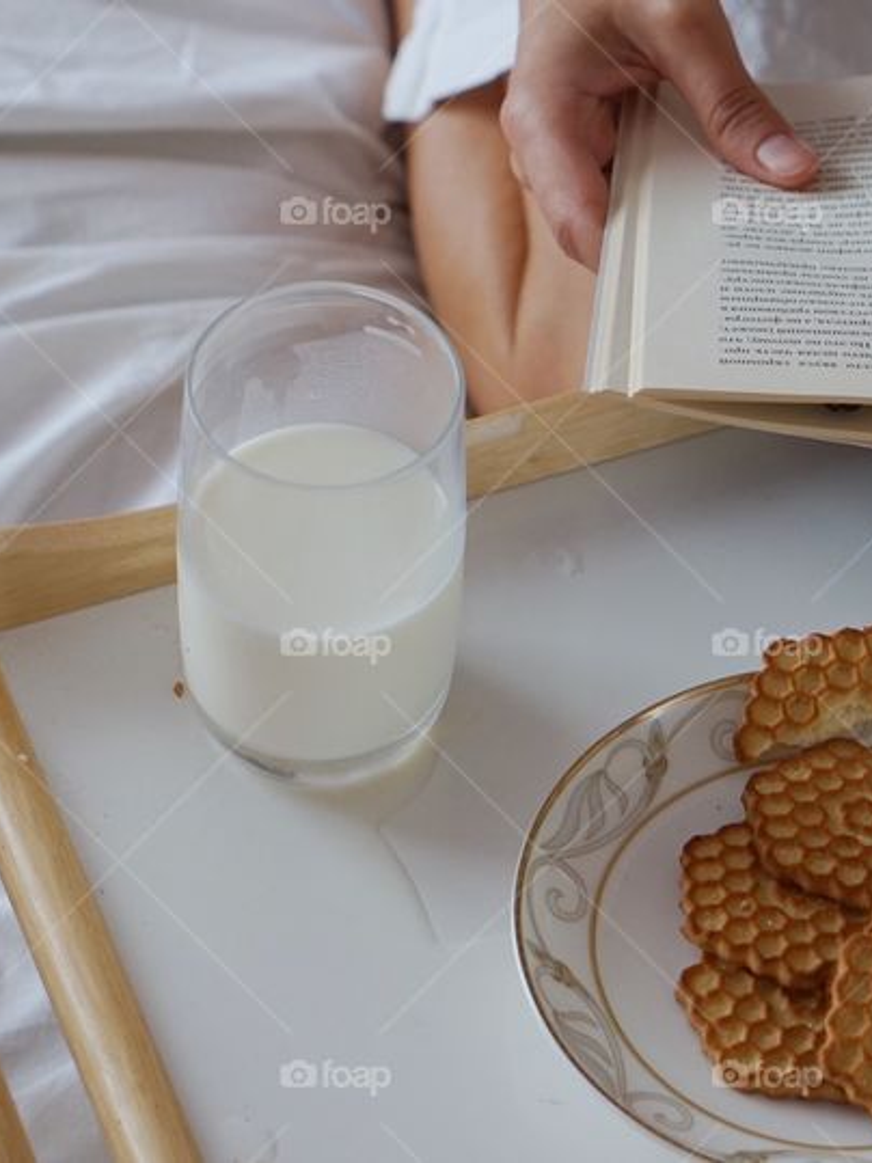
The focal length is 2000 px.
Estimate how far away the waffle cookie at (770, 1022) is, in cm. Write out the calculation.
Opposite edges: (683, 970), (844, 1101)
Actual size ≈ 8.2 cm
Apparent size = √((844 − 683)² + (1101 − 970)²) = 208 px
Depth = focal length × actual size / apparent size = 2000 × 8.2 / 208 = 78.8 cm
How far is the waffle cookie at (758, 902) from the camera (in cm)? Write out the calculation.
Opposite edges: (680, 854), (832, 971)
Actual size ≈ 7.8 cm
Apparent size = √((832 − 680)² + (971 − 854)²) = 192 px
Depth = focal length × actual size / apparent size = 2000 × 7.8 / 192 = 81.2 cm
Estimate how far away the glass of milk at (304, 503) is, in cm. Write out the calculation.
Opposite edges: (319, 282), (319, 784)
Actual size ≈ 20.4 cm
Apparent size = 784 − 282 = 502 px
Depth = focal length × actual size / apparent size = 2000 × 20.4 / 502 = 81.3 cm
